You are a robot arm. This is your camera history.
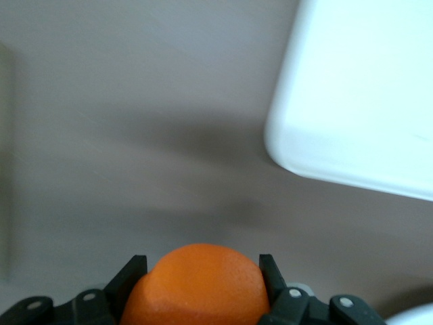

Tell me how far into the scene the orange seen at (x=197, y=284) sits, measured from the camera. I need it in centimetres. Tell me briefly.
Close to 11.0 centimeters.
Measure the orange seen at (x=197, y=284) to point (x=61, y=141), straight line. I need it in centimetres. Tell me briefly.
Somewhere around 19.7 centimeters.
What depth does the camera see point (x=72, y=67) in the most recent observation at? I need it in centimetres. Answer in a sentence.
It's roughly 21.7 centimeters from the lens.
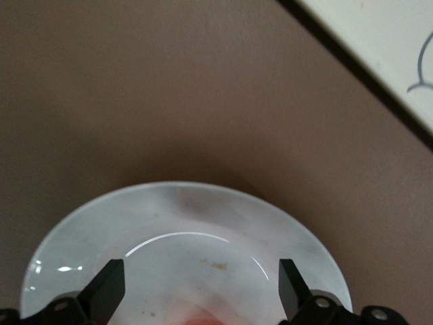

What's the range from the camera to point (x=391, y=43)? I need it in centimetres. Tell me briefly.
About 15.3 centimeters from the camera.
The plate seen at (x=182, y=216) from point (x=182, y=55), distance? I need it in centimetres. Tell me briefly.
approx 10.2 centimeters
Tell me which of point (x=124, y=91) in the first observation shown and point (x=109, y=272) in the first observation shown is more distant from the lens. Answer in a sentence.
Point (x=109, y=272) in the first observation shown lies farther out.
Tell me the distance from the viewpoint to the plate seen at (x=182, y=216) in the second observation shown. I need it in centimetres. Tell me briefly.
17.5 centimeters from the camera.
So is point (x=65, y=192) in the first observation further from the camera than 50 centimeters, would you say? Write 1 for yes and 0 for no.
0
